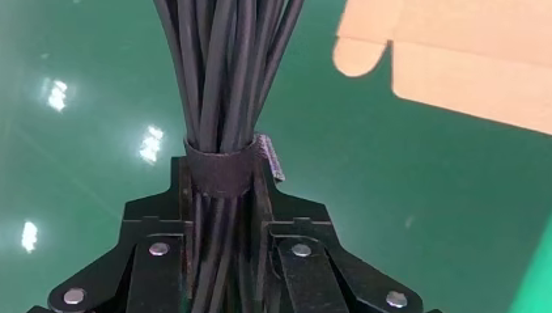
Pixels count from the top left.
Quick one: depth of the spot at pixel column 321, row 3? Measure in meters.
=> 0.583
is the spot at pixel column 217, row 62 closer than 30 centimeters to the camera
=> Yes.
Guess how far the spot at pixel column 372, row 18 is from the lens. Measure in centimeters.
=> 54.0
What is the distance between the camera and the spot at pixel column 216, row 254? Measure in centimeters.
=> 15.2
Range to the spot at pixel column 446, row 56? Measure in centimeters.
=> 49.7
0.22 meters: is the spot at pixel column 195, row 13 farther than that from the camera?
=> No.
